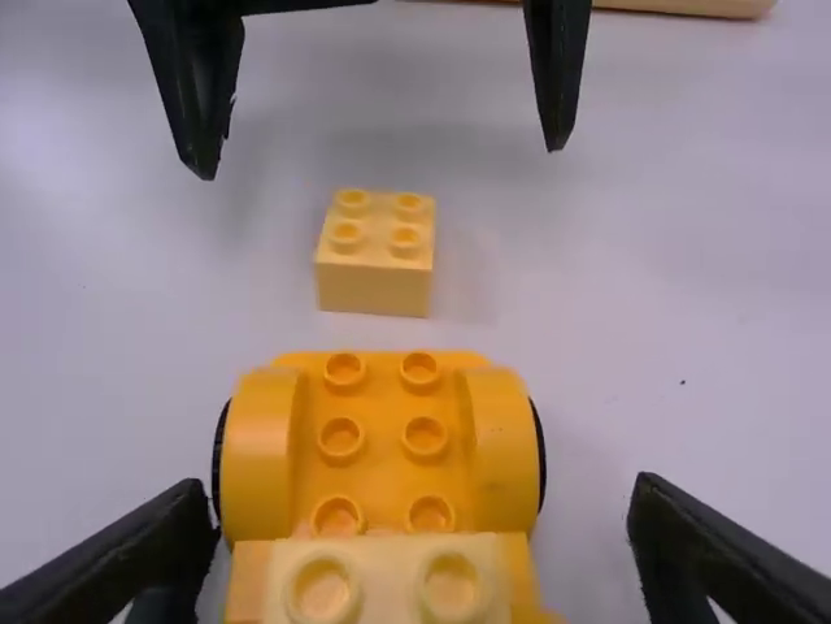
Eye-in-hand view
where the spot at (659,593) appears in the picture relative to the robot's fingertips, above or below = below
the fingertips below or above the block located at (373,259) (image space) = below
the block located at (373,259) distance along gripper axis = 6 cm
